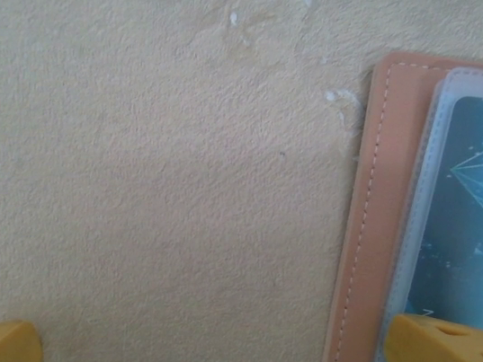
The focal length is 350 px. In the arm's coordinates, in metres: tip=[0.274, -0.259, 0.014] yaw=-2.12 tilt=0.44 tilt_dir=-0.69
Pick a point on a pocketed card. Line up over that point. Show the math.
Pocketed card: at (446, 267)
Spot straight below the gripper: (208, 330)
Gap right in the image: about 0.062 m
Gap up in the image: about 0.018 m
Image right, in the arm's axes = (cos(yaw), sin(yaw)) = (cos(-2.12), sin(-2.12)) = (-0.522, -0.853)
Image up, in the arm's axes = (-sin(yaw), cos(yaw)) = (0.853, -0.522)
Move = gap right * image right + gap up * image up = 0.062 * (-0.522, -0.853) + 0.018 * (0.853, -0.522) = (-0.017, -0.062) m
New position = tip + move = (0.274, -0.259) + (-0.017, -0.062) = (0.257, -0.321) m
Distance to move = sqrt((-0.017)^2 + (-0.062)^2) = 0.064 m
Already lined up (within 0.02 m)? 0.064 >= 0.02, so no
